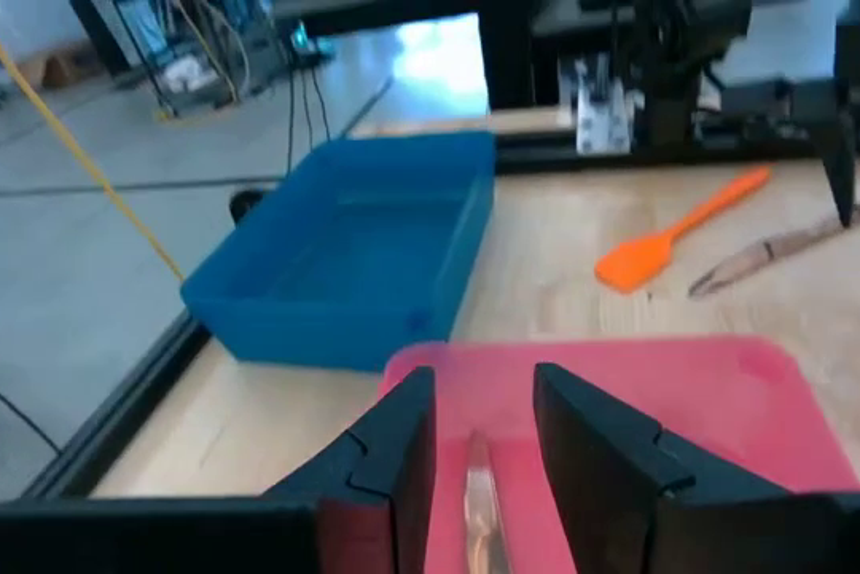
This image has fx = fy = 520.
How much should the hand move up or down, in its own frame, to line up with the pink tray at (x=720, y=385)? The gripper's vertical error to the pink tray at (x=720, y=385), expressed in its own frame, is 7.5 cm down.
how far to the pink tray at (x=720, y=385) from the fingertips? The straight-line distance between the gripper tips and the pink tray is 20.0 cm.
